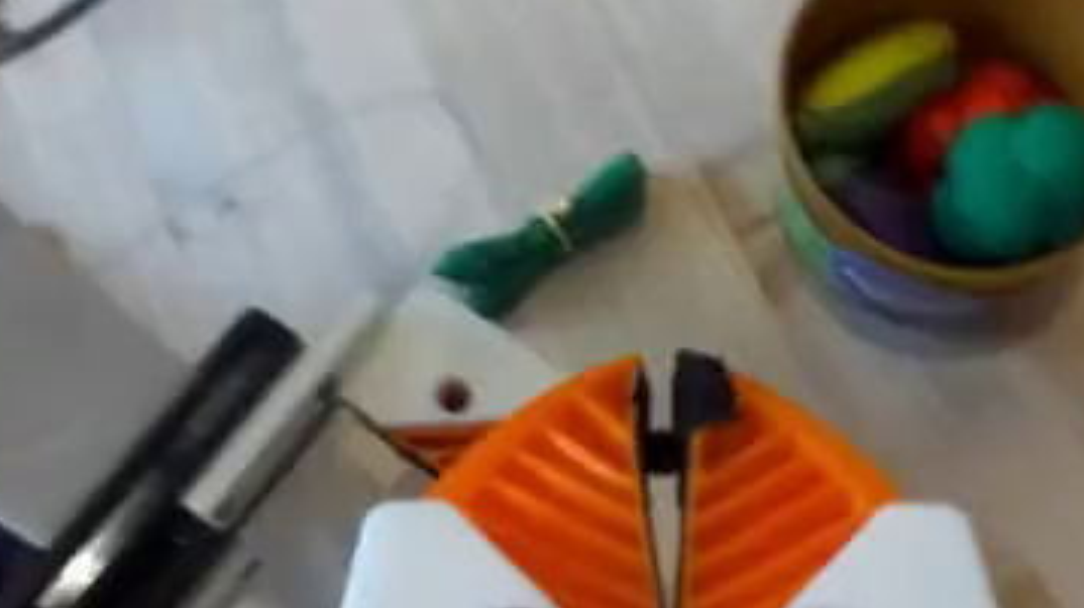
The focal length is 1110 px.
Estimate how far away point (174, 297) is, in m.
0.507
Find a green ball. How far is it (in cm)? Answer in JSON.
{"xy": [1040, 158], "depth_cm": 40.2}
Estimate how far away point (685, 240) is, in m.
0.514
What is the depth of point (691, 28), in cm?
54.8
